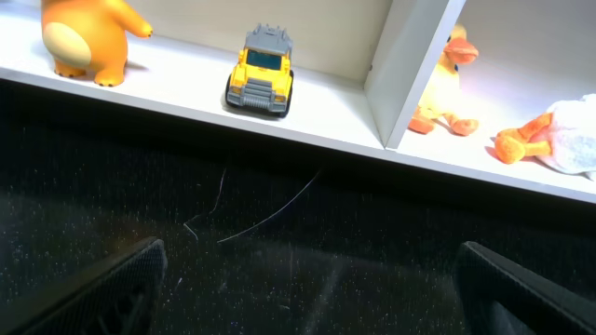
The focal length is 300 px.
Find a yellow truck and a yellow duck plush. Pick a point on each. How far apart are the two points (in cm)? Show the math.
Yellow truck: at (259, 85), depth ≈ 27.3 cm
Yellow duck plush: at (440, 101), depth ≈ 34.9 cm
Offset across the image ≈ 20.2 cm
Depth offset = 34.9 − 27.3 = 7.6 cm
Distance = √(offset across the image² + depth offset²) = √(20.2² + 7.6²) = 21.6 cm
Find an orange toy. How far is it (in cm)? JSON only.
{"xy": [86, 24], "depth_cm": 24.9}
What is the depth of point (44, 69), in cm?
29.3
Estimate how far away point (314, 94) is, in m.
0.377
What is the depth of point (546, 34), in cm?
36.9
